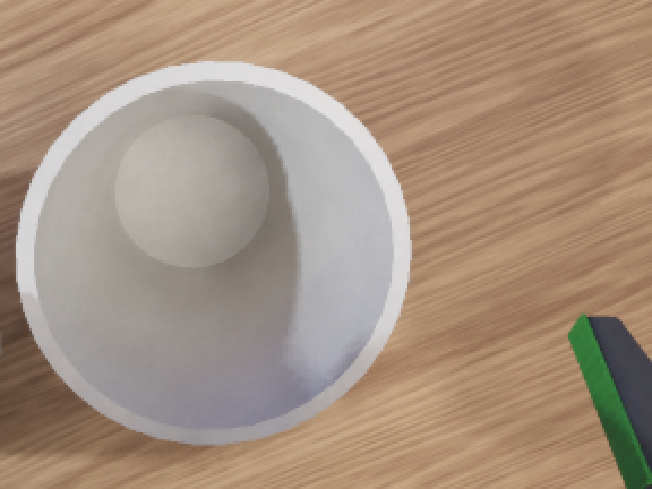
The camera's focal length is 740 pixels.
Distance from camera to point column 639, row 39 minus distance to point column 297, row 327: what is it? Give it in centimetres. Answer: 6.2 cm
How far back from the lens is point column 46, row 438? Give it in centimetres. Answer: 20.7 cm
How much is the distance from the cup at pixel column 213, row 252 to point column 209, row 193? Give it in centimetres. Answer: 1.6 cm
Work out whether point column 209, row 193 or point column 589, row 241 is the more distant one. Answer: point column 589, row 241
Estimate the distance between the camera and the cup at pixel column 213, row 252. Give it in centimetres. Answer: 20.1 cm
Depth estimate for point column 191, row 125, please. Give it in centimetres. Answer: 19.2 cm
